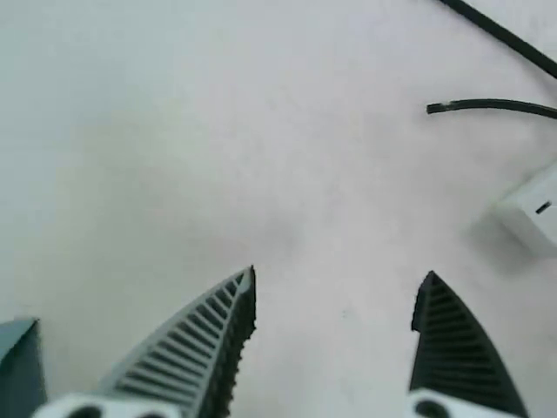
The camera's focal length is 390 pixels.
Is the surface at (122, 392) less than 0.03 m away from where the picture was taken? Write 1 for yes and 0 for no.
0
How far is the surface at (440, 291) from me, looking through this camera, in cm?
10.5 cm
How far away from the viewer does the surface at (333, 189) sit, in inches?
7.8 in
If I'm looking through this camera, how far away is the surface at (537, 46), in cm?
18.1 cm
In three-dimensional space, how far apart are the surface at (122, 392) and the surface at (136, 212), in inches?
6.2 in
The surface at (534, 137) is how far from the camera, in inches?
7.0 in
